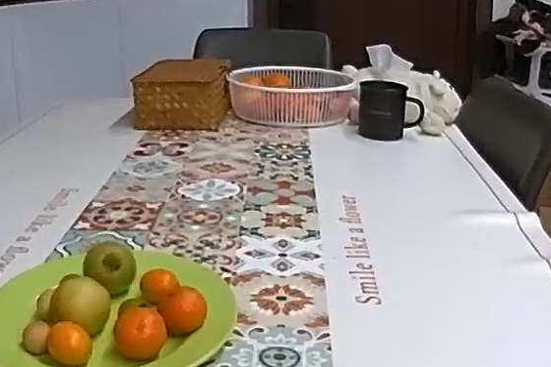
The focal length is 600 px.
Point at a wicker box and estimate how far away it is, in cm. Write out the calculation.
Location: (173, 93)
Endpoints: (134, 94), (227, 94)
Span in the image = 227 - 134 = 93 px
Physical span ~ 17.0 cm
Depth = focal length * physical span / span in the image = 600 * 17.0 / 93 = 109.7 cm
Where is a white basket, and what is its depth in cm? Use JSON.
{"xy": [319, 97], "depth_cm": 106.8}
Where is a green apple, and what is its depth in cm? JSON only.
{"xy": [108, 260], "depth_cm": 53.5}
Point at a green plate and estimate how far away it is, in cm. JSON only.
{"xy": [11, 308], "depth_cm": 51.6}
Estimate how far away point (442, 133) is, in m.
1.056
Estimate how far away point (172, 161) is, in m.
0.922
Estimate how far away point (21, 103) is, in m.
2.225
